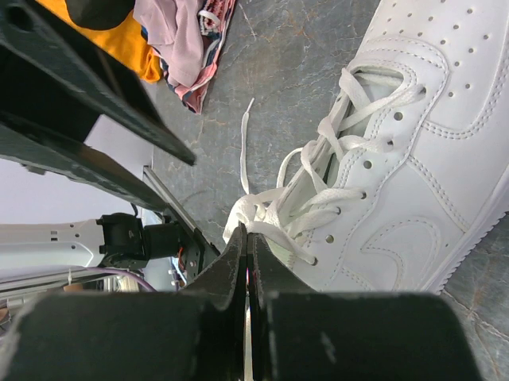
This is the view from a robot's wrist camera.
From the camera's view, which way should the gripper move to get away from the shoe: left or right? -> left
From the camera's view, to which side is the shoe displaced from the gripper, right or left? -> right
